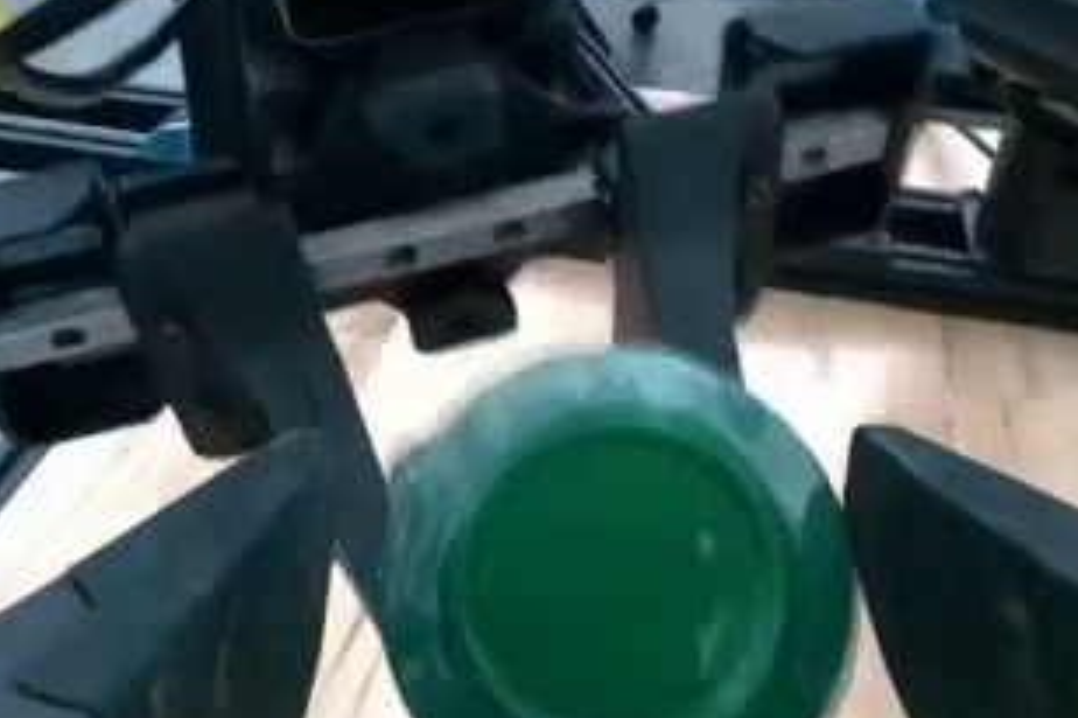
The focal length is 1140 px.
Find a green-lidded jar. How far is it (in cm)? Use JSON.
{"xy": [621, 558], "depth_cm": 9.6}
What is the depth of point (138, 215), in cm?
18.7
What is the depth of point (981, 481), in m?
0.091
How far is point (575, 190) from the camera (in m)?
0.202
